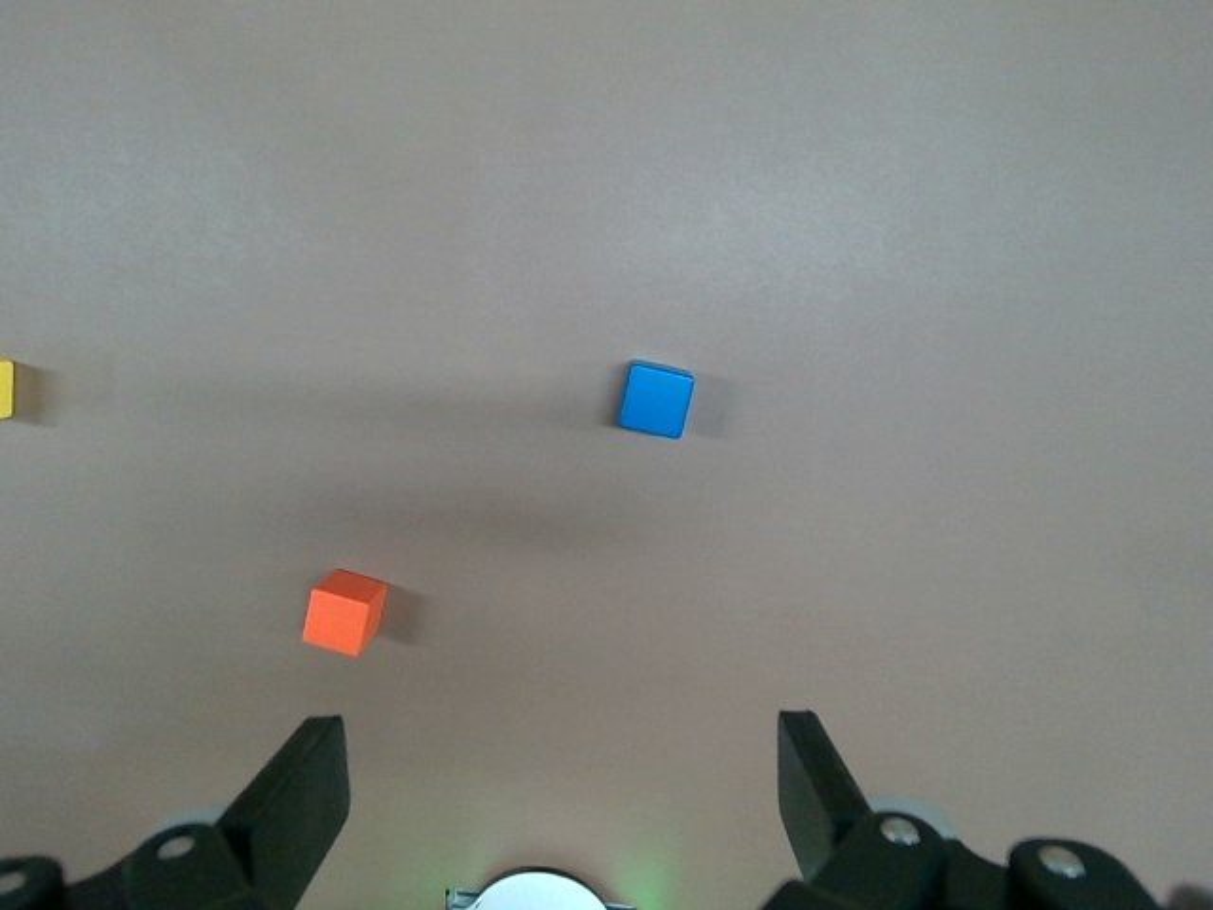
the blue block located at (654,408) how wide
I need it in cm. Approximately 4.9 cm.
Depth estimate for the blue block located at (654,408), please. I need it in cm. Its depth is about 56.2 cm.
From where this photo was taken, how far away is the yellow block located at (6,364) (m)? Roughly 0.616 m from the viewpoint.
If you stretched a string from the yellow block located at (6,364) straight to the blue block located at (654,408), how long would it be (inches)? 21.7 in
